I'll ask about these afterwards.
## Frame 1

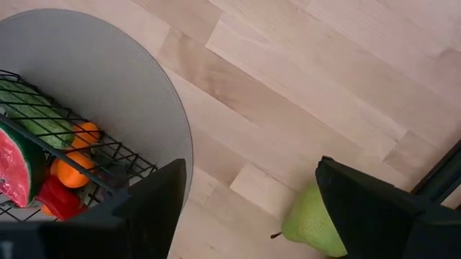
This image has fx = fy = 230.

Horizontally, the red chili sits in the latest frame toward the left.
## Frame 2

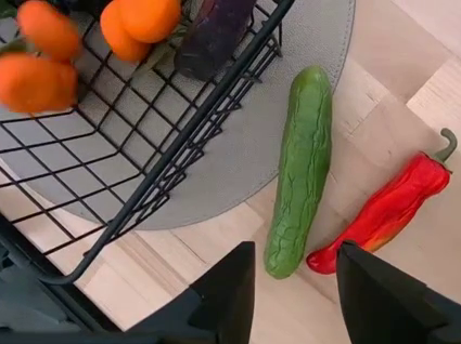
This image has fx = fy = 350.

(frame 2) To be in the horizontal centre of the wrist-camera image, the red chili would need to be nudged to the left.
